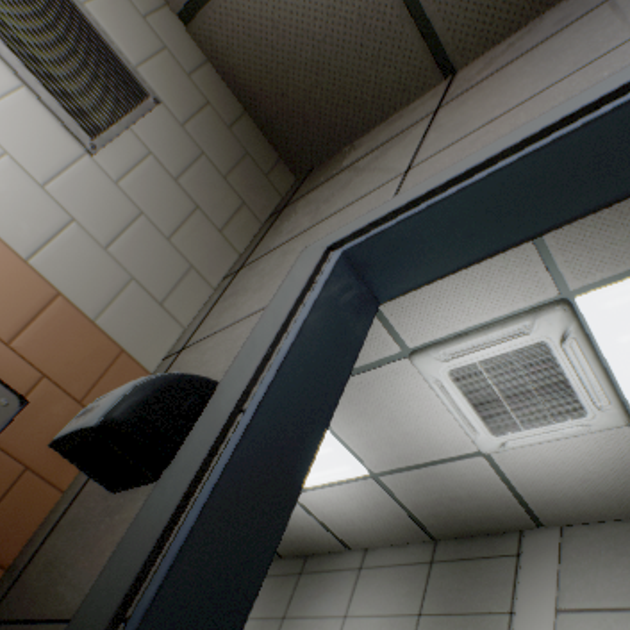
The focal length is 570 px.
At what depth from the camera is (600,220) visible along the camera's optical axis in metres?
2.62

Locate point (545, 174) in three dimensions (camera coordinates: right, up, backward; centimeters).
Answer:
(54, 32, -136)

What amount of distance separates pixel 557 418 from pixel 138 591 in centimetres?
299

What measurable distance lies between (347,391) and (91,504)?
2606mm

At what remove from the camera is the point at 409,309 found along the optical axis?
130 inches

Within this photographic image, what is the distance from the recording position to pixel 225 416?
1259mm

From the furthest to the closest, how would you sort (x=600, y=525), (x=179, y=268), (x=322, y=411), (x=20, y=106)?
1. (x=600, y=525)
2. (x=179, y=268)
3. (x=20, y=106)
4. (x=322, y=411)

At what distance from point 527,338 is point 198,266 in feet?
5.87

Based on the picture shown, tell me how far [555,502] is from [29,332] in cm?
361

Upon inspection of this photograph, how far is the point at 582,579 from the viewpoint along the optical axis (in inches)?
143

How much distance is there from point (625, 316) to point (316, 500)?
3.14 metres

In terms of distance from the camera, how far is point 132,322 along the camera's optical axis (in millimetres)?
2052

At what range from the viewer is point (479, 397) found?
3454 millimetres

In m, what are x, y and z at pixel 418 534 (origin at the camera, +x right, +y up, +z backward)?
(0.93, -1.96, -4.79)

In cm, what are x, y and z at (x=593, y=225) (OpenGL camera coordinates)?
(129, 40, -264)

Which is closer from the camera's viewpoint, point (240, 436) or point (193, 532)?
point (193, 532)

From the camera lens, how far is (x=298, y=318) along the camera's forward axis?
1503 mm

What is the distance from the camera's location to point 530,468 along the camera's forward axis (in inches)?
149

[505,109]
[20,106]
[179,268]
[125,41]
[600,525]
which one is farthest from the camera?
[600,525]

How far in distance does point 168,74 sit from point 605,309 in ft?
7.54

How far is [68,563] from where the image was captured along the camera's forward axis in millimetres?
1256

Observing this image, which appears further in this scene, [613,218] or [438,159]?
[613,218]

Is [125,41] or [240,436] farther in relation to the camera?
[125,41]
